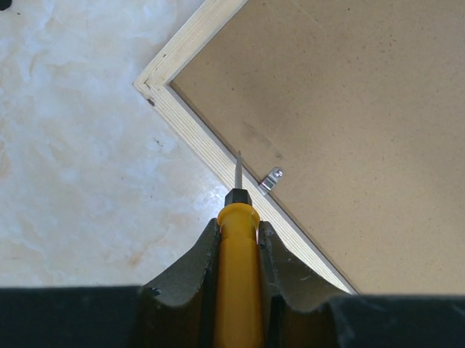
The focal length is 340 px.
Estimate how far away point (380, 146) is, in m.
0.210
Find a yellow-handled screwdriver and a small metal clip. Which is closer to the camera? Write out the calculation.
Yellow-handled screwdriver: pixel (240, 287), depth ~ 10.0 cm
Small metal clip: pixel (271, 180), depth ~ 22.8 cm
Compare the depths: 10.0 < 22.8
Closer: yellow-handled screwdriver
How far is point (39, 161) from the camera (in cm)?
26.0
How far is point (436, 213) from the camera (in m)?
0.217
